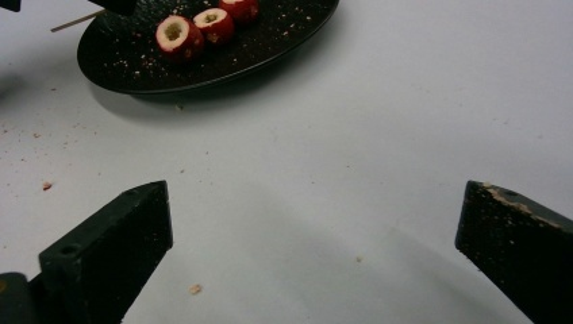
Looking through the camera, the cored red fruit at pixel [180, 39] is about 19 cm away.
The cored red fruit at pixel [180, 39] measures 3 cm across.
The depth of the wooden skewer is 31 cm.
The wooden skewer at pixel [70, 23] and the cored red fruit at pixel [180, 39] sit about 21 cm from each other.
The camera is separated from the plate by 21 cm.
